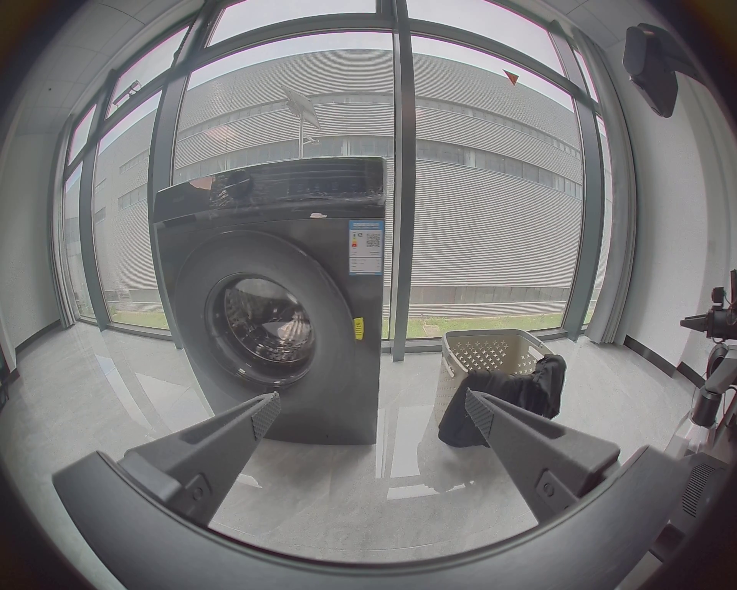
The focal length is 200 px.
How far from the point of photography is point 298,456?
0.527 meters

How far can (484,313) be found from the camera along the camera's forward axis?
3.829ft

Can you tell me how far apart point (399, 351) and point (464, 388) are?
1.951 feet

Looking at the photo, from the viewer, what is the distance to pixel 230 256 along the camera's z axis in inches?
13.64

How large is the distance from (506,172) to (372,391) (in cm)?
130.4

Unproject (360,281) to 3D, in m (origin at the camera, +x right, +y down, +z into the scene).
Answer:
(-0.015, -0.026, 0.400)

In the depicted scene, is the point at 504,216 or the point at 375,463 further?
the point at 504,216

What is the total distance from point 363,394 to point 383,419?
308mm

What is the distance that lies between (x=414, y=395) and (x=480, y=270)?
791 millimetres

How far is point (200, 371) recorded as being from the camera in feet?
1.530

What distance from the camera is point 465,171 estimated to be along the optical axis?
2.943 ft

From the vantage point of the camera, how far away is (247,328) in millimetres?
501

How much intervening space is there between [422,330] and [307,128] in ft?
4.262

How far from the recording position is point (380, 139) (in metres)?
0.843

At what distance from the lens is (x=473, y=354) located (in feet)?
2.304

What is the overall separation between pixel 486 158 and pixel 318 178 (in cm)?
106.4

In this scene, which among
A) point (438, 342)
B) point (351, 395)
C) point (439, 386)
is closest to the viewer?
point (351, 395)

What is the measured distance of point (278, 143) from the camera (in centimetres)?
82.4

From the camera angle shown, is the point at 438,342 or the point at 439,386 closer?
the point at 439,386

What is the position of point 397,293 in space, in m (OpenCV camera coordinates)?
(0.141, -0.004, 0.940)

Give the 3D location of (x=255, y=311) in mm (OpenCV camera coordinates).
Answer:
(-298, 45, 486)

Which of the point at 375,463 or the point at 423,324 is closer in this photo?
the point at 375,463

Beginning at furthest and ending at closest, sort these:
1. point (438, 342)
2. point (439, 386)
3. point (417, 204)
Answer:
point (438, 342) → point (417, 204) → point (439, 386)
